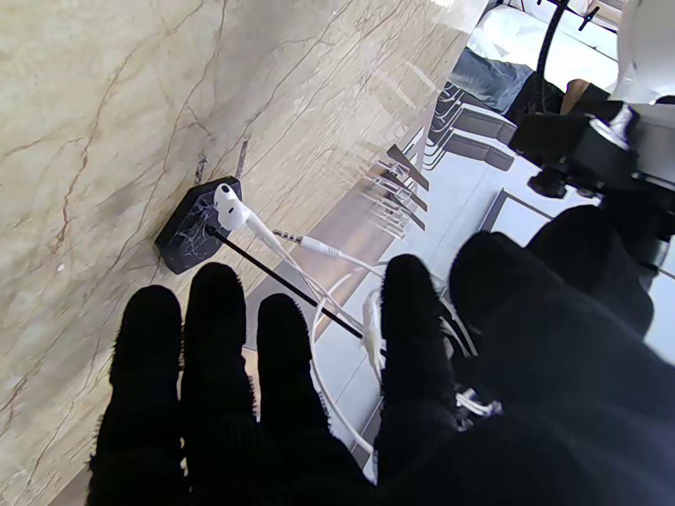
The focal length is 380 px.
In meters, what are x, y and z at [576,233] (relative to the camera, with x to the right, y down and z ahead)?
(0.127, -0.010, 0.214)

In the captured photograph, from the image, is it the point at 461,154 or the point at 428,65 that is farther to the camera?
the point at 461,154

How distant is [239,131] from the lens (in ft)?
1.00

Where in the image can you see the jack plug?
(311,243)

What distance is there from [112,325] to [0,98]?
0.22m

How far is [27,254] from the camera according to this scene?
0.640 ft

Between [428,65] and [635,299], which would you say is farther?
[428,65]

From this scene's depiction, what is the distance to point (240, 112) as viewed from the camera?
0.953ft

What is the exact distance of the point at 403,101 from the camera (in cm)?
72.9

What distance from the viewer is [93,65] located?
167mm

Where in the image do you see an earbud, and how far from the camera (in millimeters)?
[226,203], 326 millimeters

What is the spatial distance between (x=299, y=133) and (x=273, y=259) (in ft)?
0.88

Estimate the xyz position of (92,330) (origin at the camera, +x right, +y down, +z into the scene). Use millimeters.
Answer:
(-194, 62, 289)

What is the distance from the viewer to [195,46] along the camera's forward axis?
21.3 centimetres

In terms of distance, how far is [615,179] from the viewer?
190mm

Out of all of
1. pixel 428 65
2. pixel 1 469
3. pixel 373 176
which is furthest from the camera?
pixel 373 176

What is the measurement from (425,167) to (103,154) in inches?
39.48

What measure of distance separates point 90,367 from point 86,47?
10.70 inches

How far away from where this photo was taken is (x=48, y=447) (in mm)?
341
